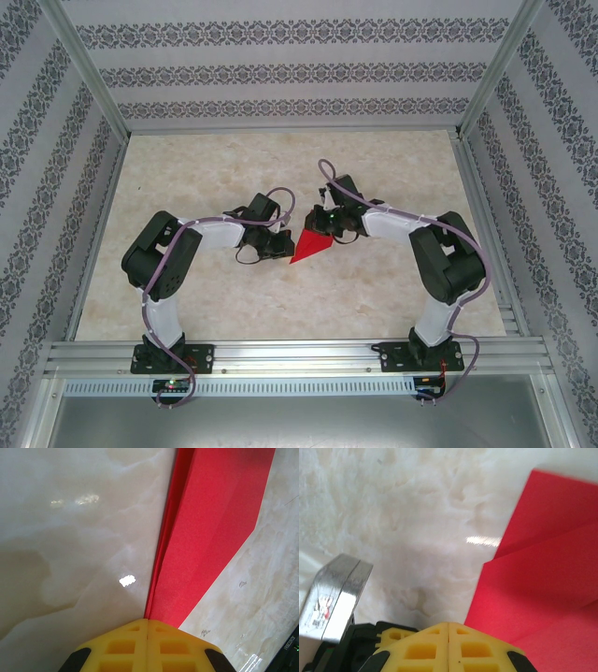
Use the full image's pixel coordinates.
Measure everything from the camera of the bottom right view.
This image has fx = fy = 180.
The spot at pixel [401, 560] sits 190 mm from the camera.
Along the camera's viewing axis, the creased paper near [537, 569] is 108 mm out.
The spot at pixel [577, 635] lies at roughly 99 mm from the camera.
In this image, the depth of the spot at pixel [512, 571] is roughly 118 mm.
From the look of it, the spot at pixel [336, 539] is 288 mm from the camera.
The z-distance from the camera to the spot at pixel [586, 633] is 96 mm.
